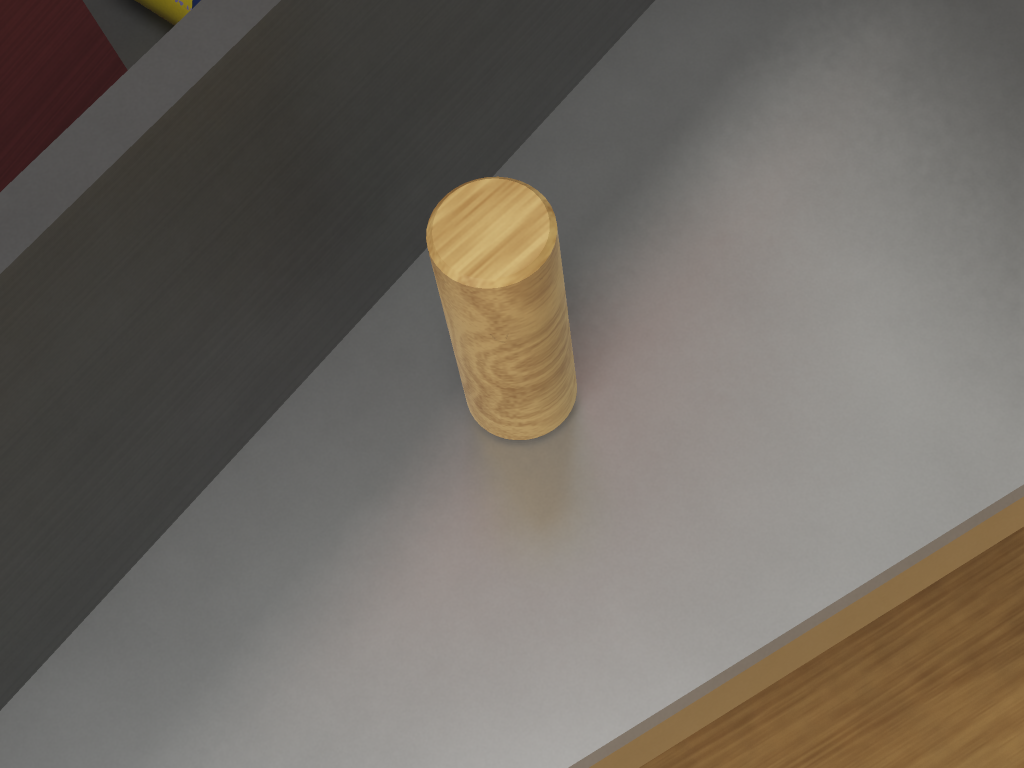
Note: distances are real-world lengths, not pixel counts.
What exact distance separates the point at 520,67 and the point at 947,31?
0.122 metres

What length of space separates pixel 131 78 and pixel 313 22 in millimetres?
41

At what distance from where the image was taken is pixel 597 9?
1.502 ft

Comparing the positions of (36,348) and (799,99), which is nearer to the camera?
(36,348)

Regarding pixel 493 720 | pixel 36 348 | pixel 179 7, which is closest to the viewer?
pixel 36 348

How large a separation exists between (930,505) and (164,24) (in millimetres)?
254

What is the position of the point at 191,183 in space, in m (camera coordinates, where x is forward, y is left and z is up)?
(0.350, 0.065, 0.041)

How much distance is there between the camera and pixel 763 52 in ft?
1.550

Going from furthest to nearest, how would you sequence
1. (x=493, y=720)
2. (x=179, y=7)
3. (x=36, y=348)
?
1. (x=179, y=7)
2. (x=493, y=720)
3. (x=36, y=348)

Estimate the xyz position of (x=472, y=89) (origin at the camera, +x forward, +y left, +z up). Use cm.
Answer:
(42.6, 1.0, 7.3)

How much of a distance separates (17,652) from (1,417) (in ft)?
0.260

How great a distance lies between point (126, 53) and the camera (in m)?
0.489

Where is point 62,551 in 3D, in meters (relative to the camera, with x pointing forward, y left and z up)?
(0.388, 0.102, -0.038)

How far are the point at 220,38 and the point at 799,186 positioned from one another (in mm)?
176

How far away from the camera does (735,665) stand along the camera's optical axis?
0.394 meters

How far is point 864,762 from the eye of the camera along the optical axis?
3.890ft

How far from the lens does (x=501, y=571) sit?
410mm

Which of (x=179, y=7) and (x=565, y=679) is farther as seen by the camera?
(x=179, y=7)

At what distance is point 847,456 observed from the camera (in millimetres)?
415

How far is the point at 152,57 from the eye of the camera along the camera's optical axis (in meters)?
0.337

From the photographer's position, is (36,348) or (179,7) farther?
(179,7)

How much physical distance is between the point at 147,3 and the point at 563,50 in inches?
4.57

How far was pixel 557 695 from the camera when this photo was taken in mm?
394
